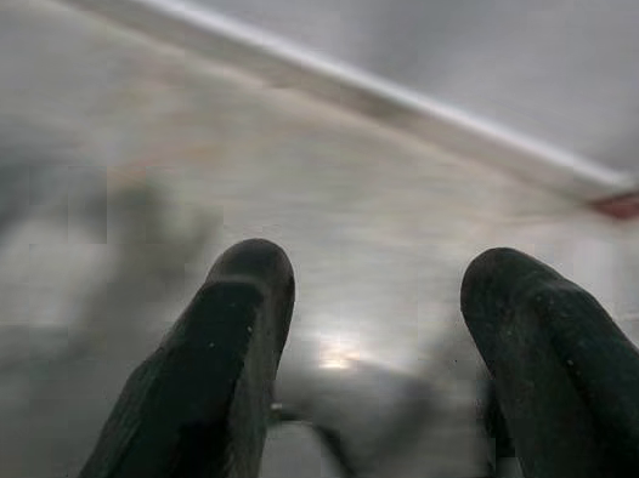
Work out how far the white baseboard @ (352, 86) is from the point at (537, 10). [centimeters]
26.8
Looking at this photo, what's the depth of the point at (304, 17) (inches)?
21.6
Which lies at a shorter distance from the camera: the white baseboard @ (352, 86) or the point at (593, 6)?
point at (593, 6)
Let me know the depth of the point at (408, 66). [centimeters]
56.6
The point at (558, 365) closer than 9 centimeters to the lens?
Yes
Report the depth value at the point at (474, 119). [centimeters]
62.6
